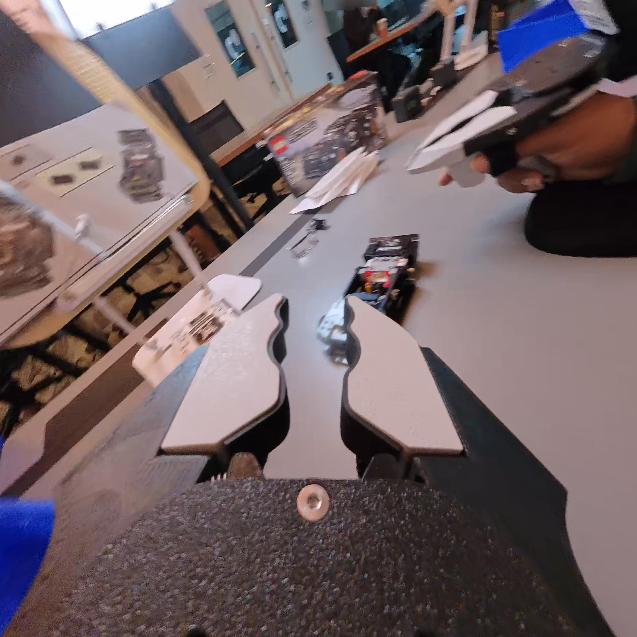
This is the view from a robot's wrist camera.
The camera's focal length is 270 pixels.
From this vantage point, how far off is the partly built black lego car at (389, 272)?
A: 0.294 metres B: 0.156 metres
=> A
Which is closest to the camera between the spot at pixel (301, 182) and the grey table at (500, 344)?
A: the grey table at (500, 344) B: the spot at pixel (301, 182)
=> A
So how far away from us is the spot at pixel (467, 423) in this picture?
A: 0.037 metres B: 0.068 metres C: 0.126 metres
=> B
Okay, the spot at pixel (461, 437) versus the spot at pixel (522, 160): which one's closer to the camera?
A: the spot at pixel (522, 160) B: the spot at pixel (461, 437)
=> B
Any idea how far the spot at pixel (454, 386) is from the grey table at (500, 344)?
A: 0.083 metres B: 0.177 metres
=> B
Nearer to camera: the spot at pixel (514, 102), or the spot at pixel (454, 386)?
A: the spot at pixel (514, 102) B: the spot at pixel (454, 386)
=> B
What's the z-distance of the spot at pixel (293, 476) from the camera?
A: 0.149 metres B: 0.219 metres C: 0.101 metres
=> B
